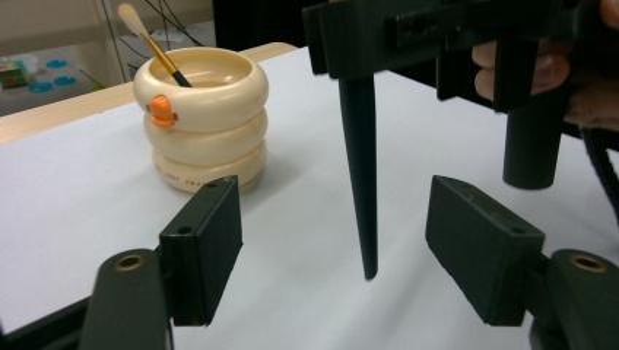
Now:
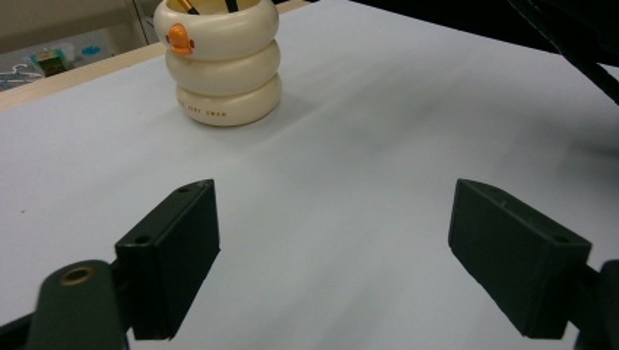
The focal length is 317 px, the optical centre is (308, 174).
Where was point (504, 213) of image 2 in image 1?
on the gripper
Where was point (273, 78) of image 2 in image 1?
[259, 145]
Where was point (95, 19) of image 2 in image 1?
[64, 35]
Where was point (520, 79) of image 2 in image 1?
[498, 147]
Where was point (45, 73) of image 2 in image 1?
[3, 85]
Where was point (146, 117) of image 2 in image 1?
[117, 177]
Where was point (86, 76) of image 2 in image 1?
[50, 118]
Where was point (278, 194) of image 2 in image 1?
[262, 282]
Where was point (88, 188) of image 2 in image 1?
[41, 272]
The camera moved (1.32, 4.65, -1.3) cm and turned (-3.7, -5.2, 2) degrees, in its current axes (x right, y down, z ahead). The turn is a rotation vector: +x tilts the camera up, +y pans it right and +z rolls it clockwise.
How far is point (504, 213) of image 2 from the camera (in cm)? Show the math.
Same point in image 1: it moves with the camera, so can't triangulate
Depth ≈ 7.8 cm
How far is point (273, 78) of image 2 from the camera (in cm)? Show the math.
Same point in image 1: (259, 145)
Lens distortion: small
Without the rotation = (259, 145) rotated by (3.7, 5.2, -2) degrees = (287, 126)
Disparity in y = 126 - 78 = 48 px
Pixels from centre = 126 - 174 = -48 px
Depth = (focal length * move down - pixels from centre * move ahead) / disparity = (317 * 4.65 - (-48) * (-1.3)) / 48 = (1474.05 - 62.4) / 48 = 1411.65 / 48 = 29.4 cm
